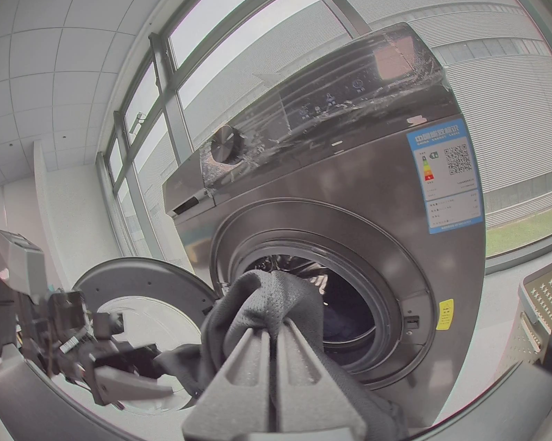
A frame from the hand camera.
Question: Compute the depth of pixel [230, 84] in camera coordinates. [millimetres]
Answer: approximately 1084 millimetres

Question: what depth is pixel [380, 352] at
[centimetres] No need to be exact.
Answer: approximately 24 centimetres

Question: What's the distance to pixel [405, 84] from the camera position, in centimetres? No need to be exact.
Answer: approximately 13 centimetres

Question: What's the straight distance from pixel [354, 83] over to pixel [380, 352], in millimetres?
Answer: approximately 391 millimetres

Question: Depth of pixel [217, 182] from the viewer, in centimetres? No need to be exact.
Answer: approximately 29 centimetres

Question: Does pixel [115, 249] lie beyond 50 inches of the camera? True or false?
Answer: true

